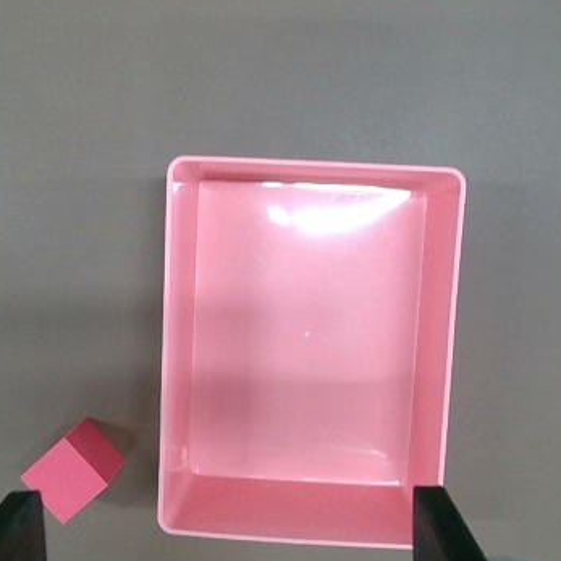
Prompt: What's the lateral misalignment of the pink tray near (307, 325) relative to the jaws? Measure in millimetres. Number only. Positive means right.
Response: 51

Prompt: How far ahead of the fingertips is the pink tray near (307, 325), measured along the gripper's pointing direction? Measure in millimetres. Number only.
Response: 441

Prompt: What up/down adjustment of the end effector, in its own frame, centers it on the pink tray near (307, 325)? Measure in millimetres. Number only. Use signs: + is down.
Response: 45

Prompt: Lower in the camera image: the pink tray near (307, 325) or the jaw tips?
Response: the jaw tips

